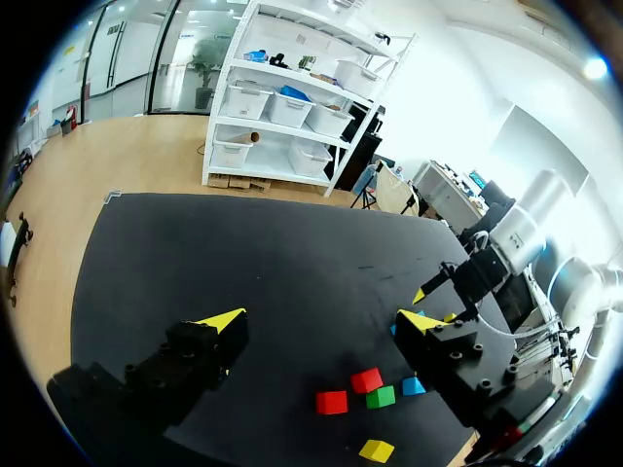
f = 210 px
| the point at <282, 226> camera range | 0.396 metres |
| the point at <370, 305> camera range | 0.353 metres |
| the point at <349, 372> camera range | 0.252 metres |
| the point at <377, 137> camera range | 1.740 metres |
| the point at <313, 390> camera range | 0.216 metres |
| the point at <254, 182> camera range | 1.591 metres |
